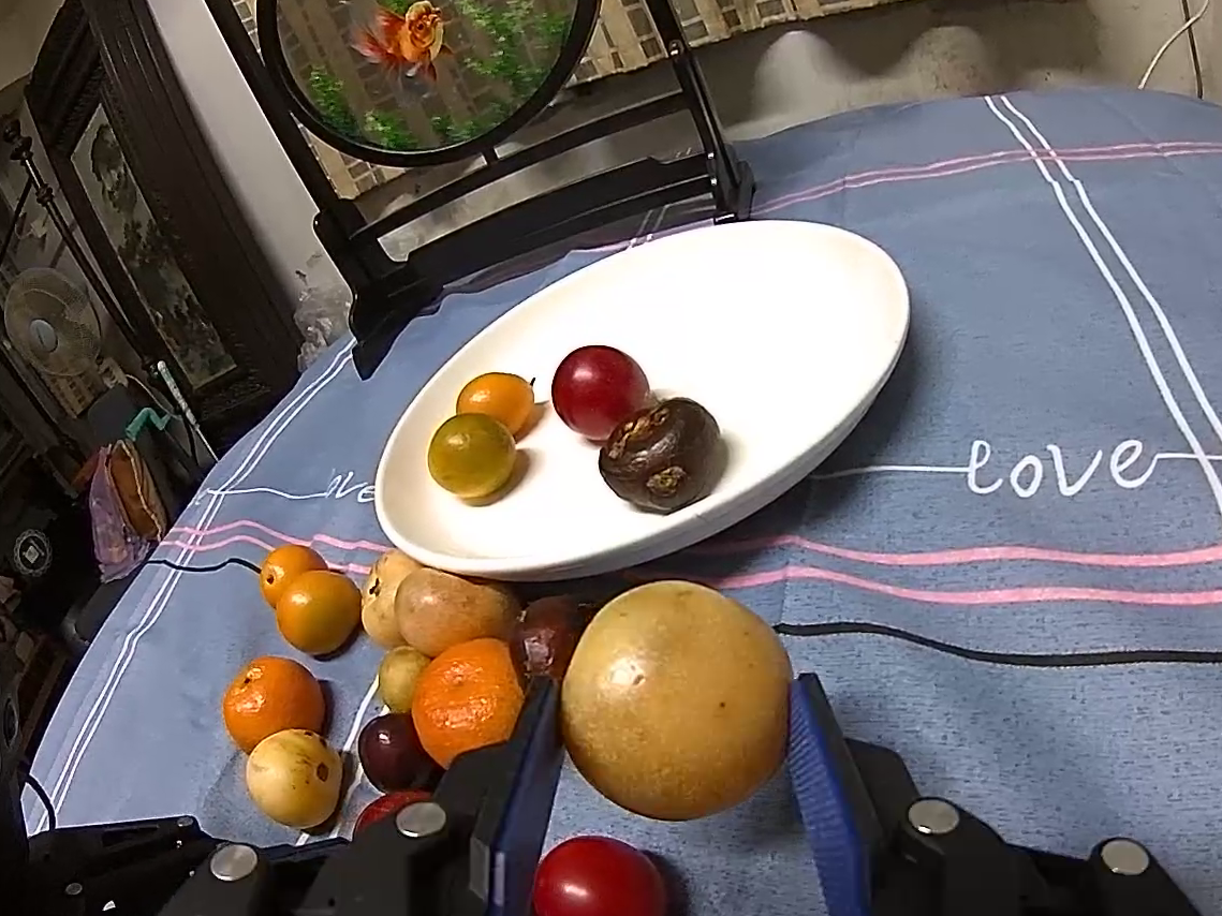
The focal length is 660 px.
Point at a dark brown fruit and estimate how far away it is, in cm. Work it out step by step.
Position in the image: (662, 457)
Edges: (611, 487), (717, 426)
Size in the image = √((717 − 611)² + (487 − 426)²) = 122 px
True size ≈ 4.4 cm
Distance from the camera = focal length × true size / size in the image = 660 × 4.4 / 122 = 23.8 cm
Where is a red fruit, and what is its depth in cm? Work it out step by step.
Position in the image: (595, 384)
Edges: (562, 419), (630, 358)
Size in the image = √((630 − 562)² + (419 − 358)²) = 91 px
True size ≈ 3.8 cm
Distance from the camera = focal length × true size / size in the image = 660 × 3.8 / 91 = 27.6 cm
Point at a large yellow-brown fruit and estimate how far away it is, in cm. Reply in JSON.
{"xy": [674, 684], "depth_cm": 10.7}
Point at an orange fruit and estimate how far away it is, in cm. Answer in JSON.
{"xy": [274, 694], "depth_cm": 22.0}
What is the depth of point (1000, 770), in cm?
13.5
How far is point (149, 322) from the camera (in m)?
1.376
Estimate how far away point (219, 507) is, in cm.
43.3
